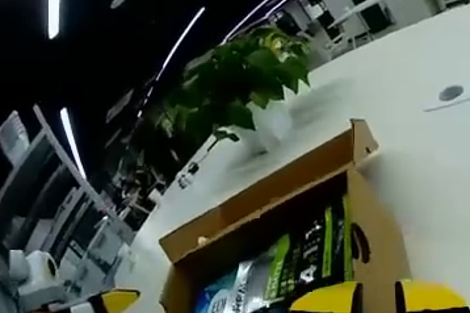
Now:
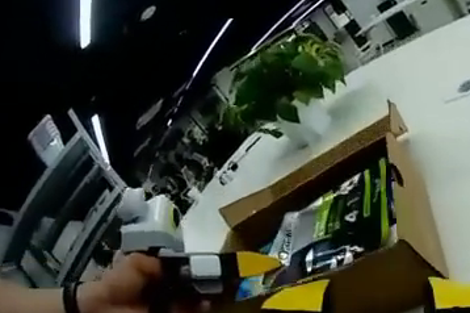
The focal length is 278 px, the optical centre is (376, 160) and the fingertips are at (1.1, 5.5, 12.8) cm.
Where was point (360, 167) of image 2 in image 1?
[320, 205]
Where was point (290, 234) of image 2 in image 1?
[243, 290]
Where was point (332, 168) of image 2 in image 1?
[288, 203]
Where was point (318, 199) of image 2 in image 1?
[272, 245]
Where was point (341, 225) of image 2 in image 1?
[296, 285]
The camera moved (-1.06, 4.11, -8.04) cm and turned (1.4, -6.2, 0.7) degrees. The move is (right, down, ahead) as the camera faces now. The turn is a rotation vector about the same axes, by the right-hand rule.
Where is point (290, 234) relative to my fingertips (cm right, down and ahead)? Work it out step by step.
Match in image 1: (243, 290)
Lens distortion: too large to triangulate
Estimated depth ~ 30.9 cm
Right of the camera ~ -10.1 cm
Down from the camera ~ 8.7 cm
Offset = (right, down, depth) - fingertips = (-10.1, 8.7, 30.9) - (1.1, 5.5, 12.8) = (-11.2, 3.2, 18.1) cm
Would closing now pinch that exact spot? no
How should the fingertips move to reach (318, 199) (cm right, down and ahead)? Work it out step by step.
Match in image 1: (272, 245)
Lens distortion: too large to triangulate
Estimated depth ~ 33.1 cm
Right of the camera ~ -7.1 cm
Down from the camera ~ 4.7 cm
Offset = (right, down, depth) - fingertips = (-7.1, 4.7, 33.1) - (1.1, 5.5, 12.8) = (-8.2, -0.8, 20.3) cm
Would closing now pinch that exact spot? no
